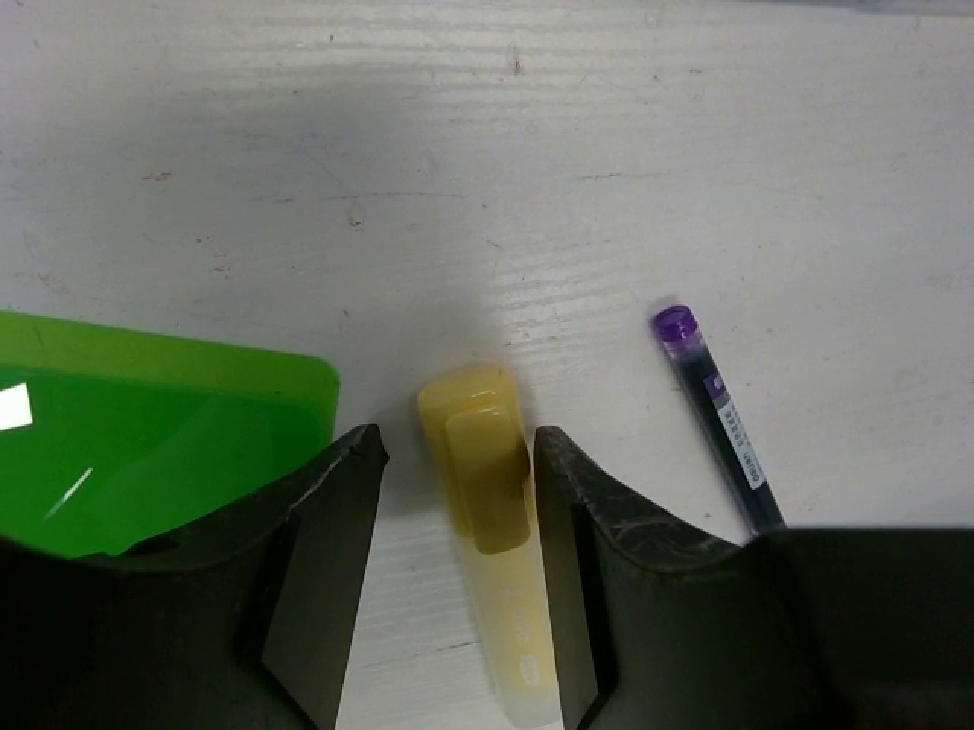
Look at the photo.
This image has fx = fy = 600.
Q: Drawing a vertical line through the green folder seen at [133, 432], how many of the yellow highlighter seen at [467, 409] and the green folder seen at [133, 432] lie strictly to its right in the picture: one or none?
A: one
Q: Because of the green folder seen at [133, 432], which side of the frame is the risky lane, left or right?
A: left
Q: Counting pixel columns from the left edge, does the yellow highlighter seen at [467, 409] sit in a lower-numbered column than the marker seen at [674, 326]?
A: yes
